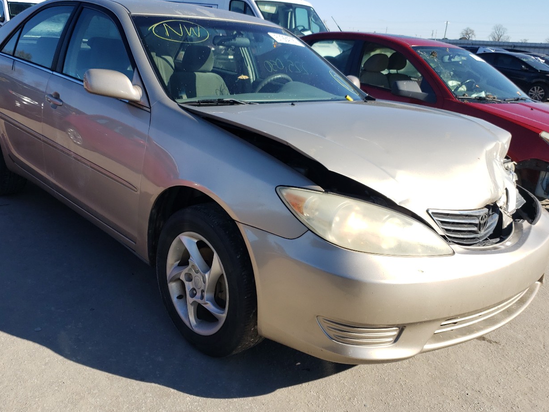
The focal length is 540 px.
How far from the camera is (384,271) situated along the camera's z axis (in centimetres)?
206

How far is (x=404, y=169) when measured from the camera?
2.35 meters

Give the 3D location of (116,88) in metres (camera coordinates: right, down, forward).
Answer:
(-0.80, -0.60, 2.70)

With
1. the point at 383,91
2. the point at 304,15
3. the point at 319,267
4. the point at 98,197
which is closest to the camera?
the point at 319,267

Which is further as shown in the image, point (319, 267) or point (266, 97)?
point (266, 97)

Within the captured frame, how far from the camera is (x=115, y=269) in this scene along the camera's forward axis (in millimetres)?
3461

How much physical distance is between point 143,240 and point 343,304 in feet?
4.13

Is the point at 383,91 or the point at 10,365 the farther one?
the point at 383,91

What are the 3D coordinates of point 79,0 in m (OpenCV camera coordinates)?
(-1.34, -1.41, 3.60)

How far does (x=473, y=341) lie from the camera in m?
3.02

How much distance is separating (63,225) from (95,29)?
155 cm

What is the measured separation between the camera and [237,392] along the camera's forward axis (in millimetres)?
2436

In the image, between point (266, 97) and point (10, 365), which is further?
point (266, 97)

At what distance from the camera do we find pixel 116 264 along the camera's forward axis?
3.54m

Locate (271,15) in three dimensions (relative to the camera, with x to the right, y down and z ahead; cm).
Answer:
(-7, -409, 1147)

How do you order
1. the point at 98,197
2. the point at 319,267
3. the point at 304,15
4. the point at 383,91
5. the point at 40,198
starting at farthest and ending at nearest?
the point at 304,15, the point at 383,91, the point at 40,198, the point at 98,197, the point at 319,267

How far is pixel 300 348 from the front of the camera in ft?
7.47

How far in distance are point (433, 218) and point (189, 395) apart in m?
1.30

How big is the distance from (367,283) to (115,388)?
1.22 meters

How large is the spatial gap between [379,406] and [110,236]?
232 centimetres

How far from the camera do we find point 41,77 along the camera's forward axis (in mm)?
3566

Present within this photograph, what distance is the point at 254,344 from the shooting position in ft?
8.17

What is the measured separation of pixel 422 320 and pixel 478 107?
3.56 meters
